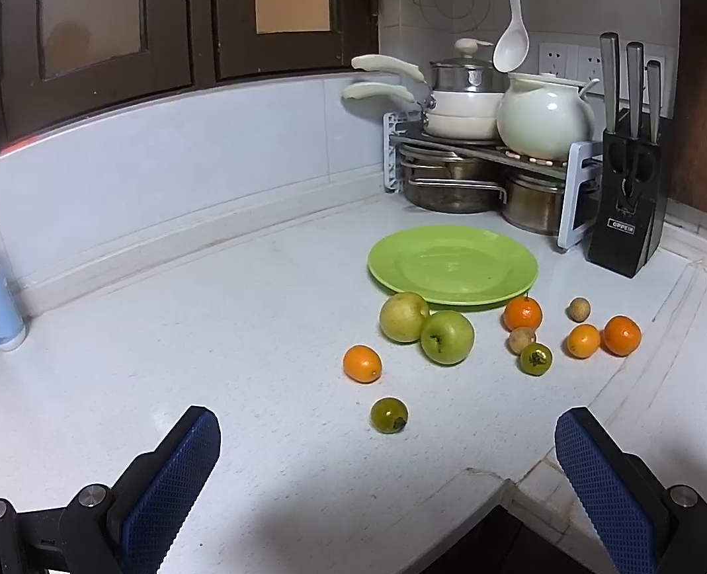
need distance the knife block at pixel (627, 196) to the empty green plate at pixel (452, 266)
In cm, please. around 27.0 cm
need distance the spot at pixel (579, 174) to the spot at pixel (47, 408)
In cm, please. around 72.0 cm
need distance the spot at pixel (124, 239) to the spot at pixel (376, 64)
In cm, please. around 50.8 cm
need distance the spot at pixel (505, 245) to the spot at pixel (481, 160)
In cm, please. around 18.3 cm
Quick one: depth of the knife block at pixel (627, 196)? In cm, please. around 45.4 cm
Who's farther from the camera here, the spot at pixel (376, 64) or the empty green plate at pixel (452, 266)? the spot at pixel (376, 64)
